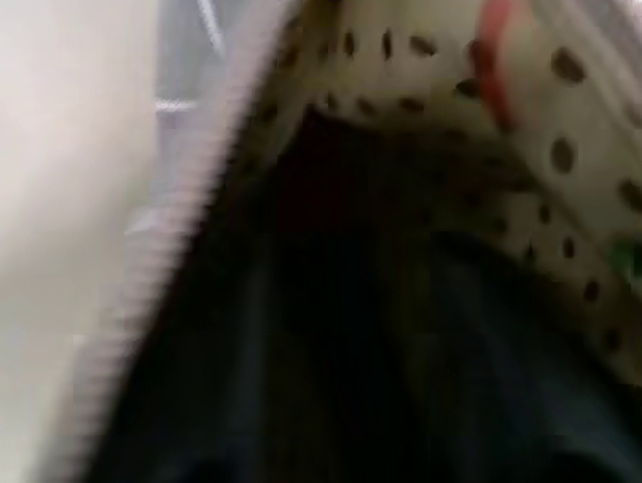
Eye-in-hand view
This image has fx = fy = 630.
Measured in 3D, the distance from pixel column 72, row 206 to pixel column 618, row 353 is 13 cm.
The straight-line distance between pixel column 62, row 192 and pixel column 579, row 200 is 12 cm.
The actual distance between pixel column 534, row 144 and pixel column 563, row 292 is close to 2 cm.
The photo places pixel column 563, row 292 at a depth of 7 cm.
Looking at pixel column 618, row 353 and pixel column 62, row 192, the camera sits closer to pixel column 618, row 353.
In this image, the depth of pixel column 579, row 200 is roughly 7 cm.
